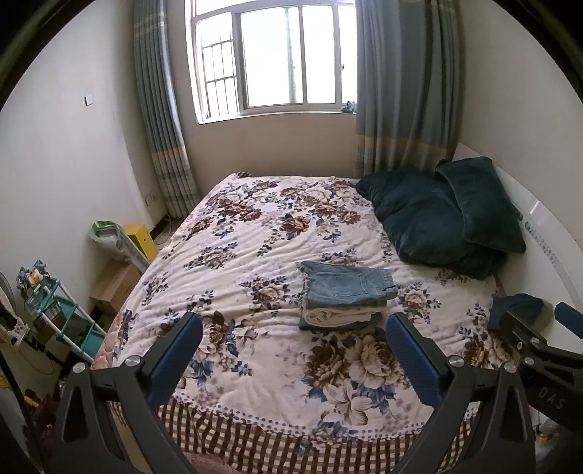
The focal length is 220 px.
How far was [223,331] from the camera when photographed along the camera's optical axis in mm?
730

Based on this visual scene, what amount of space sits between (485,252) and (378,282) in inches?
26.14

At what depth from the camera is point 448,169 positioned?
1.072 m

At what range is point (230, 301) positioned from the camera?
0.831 metres

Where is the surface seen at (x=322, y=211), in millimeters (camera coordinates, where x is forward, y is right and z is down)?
(1303, 172, -213)

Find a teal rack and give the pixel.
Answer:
(61, 321)

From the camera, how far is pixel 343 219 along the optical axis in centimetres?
123.3

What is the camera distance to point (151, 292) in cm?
87.5

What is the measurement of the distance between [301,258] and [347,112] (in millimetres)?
1327

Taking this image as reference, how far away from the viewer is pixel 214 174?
2.051 meters

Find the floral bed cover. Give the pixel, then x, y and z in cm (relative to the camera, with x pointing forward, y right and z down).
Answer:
(254, 237), at (114.3, -20.1, -5.0)

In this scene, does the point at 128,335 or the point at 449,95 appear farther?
the point at 449,95

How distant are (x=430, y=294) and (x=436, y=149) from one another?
1.331 meters

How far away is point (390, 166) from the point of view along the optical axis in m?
1.639

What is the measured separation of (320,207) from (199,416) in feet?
3.992

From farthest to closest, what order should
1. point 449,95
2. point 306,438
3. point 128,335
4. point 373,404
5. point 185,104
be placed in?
point 185,104 → point 449,95 → point 128,335 → point 373,404 → point 306,438

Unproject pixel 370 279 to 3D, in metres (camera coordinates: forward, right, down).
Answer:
(0.733, 0.266, 0.112)

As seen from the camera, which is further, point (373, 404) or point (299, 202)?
point (299, 202)

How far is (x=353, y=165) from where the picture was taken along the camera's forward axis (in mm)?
1794
